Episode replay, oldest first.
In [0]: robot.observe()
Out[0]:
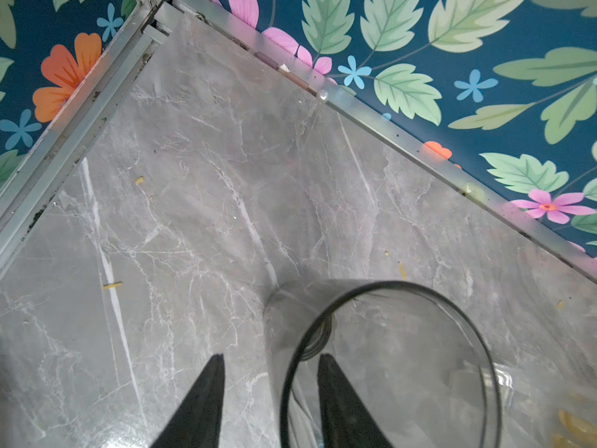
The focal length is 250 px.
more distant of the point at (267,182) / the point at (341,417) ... The point at (267,182).
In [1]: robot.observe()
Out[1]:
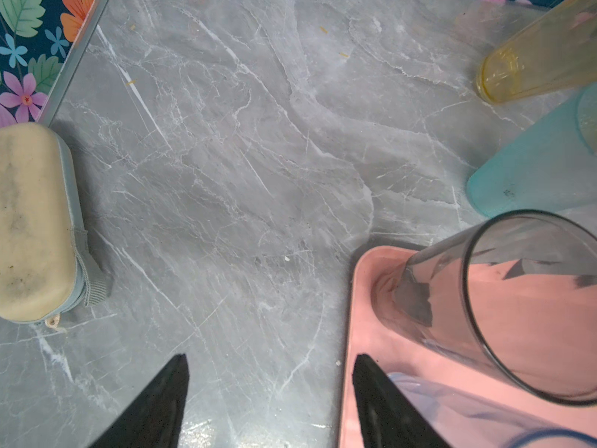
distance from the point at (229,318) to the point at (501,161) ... 299 mm.
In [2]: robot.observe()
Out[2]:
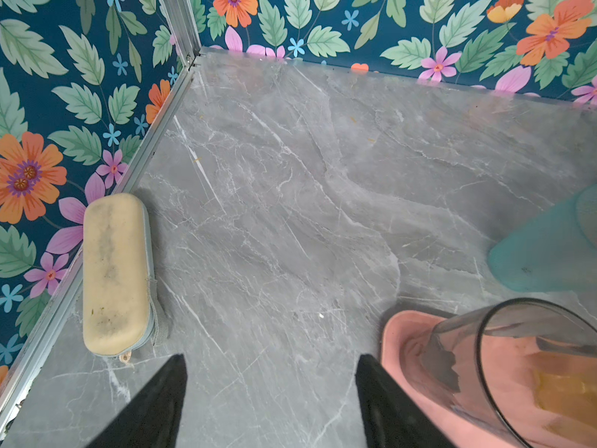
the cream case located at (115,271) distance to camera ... 258 mm.
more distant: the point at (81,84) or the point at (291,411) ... The point at (81,84).
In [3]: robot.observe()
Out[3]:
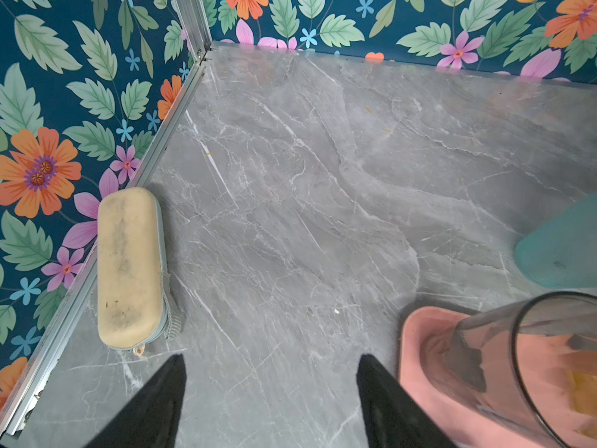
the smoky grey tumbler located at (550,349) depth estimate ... 204 mm.
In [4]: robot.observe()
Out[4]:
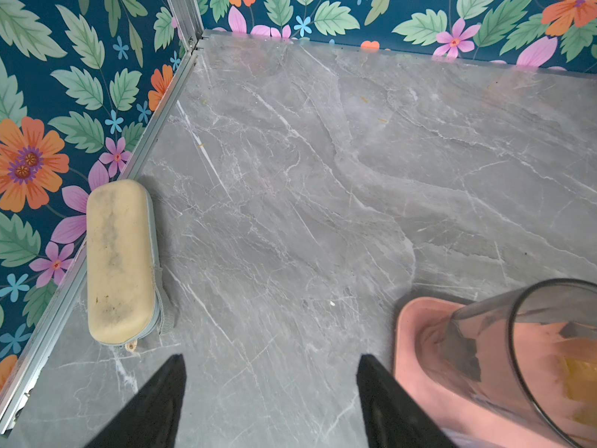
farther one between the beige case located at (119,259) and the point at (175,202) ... The point at (175,202).
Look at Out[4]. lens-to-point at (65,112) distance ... 300 mm.
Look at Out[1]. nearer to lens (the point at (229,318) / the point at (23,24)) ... The point at (229,318).
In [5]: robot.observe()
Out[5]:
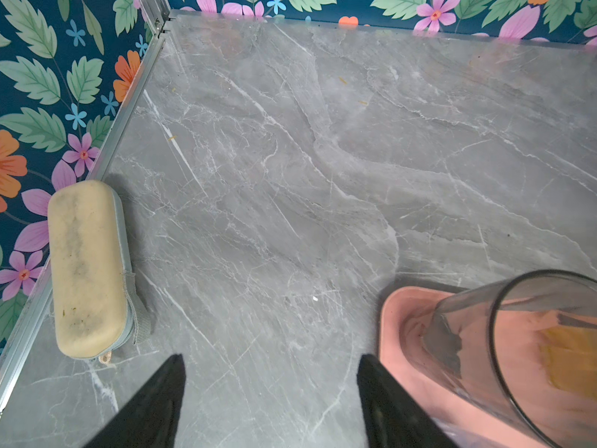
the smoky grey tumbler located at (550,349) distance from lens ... 194 mm.
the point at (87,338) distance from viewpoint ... 213 mm.
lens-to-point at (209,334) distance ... 260 mm.
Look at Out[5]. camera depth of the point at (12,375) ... 240 mm.
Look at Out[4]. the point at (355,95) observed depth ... 410 mm.
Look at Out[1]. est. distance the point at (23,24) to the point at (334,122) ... 412 mm.
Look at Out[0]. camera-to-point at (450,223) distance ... 278 mm.
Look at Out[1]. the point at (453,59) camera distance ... 358 mm.
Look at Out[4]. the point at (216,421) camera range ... 242 mm.
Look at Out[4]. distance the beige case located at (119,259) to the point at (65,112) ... 213 mm.
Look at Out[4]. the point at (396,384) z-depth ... 78 mm.
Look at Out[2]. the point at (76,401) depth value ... 246 mm.
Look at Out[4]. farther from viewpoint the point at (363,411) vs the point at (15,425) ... The point at (15,425).
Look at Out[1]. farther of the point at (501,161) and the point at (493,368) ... The point at (501,161).
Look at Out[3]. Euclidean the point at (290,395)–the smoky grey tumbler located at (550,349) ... 216 mm.
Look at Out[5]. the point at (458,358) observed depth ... 162 mm.
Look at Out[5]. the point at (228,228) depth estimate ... 300 mm.
